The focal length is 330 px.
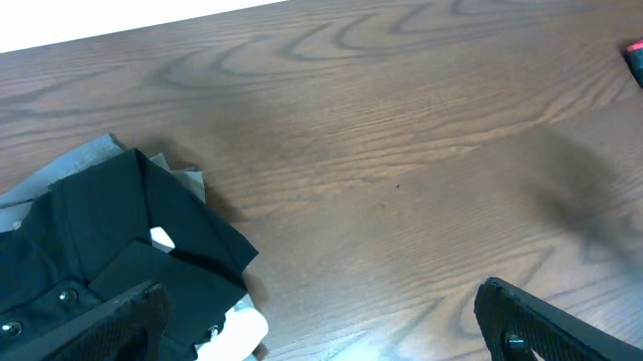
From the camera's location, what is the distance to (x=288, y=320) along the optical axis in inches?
16.09

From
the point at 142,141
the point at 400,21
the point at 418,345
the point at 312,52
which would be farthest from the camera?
the point at 400,21

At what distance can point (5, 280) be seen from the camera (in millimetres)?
250

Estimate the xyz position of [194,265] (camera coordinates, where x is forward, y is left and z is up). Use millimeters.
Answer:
(301, 120, -78)

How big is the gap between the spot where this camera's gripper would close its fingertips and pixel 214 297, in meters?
0.225

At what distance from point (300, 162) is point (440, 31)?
360 mm

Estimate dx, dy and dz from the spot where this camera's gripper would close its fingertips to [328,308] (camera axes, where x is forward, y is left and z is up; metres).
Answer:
(0.324, -0.006, -0.130)

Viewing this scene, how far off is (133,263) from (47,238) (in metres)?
0.069

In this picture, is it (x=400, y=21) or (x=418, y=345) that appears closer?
(x=418, y=345)

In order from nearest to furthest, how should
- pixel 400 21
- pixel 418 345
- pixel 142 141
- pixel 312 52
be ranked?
pixel 418 345, pixel 142 141, pixel 312 52, pixel 400 21

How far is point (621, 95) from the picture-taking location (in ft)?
1.935

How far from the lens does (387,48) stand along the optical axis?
556 millimetres

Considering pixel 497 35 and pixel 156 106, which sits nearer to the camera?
pixel 156 106

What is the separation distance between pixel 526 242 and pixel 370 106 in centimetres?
31.1

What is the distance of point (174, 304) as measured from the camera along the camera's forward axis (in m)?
0.276

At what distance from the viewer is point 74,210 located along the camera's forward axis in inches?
10.97

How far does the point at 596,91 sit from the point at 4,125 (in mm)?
941

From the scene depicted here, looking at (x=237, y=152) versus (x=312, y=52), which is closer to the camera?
(x=237, y=152)

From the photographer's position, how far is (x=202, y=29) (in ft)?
1.712

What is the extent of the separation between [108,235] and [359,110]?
0.370m

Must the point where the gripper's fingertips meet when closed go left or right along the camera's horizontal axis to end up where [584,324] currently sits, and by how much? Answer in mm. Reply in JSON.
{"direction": "right", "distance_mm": 54}

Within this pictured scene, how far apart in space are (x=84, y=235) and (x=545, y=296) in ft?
1.843

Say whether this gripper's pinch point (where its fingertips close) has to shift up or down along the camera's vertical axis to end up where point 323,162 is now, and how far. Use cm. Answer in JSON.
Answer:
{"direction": "up", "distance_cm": 6.0}

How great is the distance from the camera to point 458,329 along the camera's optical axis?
43.0cm

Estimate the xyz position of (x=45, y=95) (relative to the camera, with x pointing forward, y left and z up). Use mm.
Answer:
(457, 394, 121)

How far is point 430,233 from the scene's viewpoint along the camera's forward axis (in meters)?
0.466

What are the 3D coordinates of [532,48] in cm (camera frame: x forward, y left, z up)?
(59.8, -38.7, 24.6)
